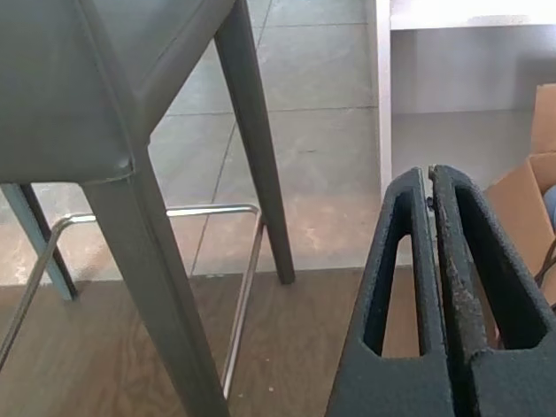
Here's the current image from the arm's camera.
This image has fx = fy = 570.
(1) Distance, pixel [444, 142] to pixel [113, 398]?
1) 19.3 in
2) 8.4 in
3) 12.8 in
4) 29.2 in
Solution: 4
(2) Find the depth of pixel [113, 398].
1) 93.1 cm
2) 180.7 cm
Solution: 1
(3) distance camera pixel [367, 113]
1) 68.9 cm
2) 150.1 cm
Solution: 2
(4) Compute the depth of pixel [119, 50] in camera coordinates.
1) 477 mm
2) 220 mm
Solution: 1
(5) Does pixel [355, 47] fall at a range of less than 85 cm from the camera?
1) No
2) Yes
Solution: 1
